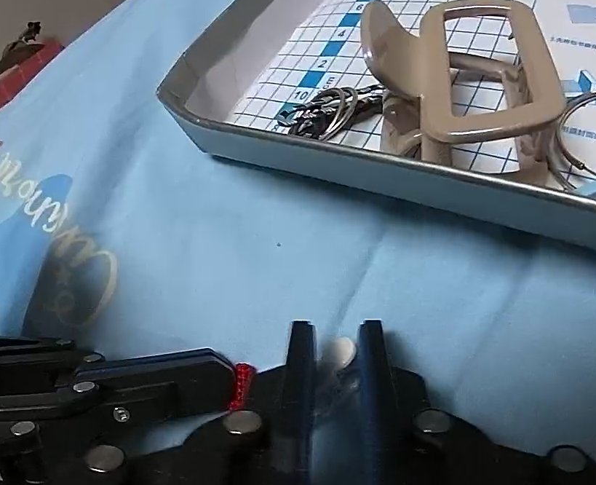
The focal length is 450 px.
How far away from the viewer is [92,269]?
18.6 cm

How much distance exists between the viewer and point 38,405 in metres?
0.096

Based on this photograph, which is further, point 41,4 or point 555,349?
point 41,4

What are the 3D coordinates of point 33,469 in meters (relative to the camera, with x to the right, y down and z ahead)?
(-0.066, 0.056, 0.086)

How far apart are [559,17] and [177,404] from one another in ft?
0.616

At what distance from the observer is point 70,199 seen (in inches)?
8.34

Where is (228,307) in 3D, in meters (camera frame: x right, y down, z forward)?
(-0.022, 0.021, 0.141)

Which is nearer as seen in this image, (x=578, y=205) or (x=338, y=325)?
(x=578, y=205)

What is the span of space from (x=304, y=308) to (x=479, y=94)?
0.088 metres

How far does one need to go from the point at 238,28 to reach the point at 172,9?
0.312ft

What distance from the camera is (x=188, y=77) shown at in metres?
0.176

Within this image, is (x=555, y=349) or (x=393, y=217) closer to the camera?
(x=555, y=349)

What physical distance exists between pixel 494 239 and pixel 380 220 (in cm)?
3.6

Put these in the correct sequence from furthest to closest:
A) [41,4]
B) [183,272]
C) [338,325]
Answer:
1. [41,4]
2. [183,272]
3. [338,325]

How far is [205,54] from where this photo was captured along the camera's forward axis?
7.17 inches

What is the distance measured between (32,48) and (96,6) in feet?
1.671

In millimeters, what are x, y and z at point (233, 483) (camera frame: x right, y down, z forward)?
(-11, 39, 65)

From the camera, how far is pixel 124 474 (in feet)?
0.210

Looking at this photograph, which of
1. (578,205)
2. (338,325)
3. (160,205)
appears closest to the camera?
(578,205)

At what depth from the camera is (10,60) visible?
1.622 meters

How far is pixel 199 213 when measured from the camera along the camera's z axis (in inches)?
6.96

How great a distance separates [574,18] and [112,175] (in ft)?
0.718

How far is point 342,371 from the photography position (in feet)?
0.372
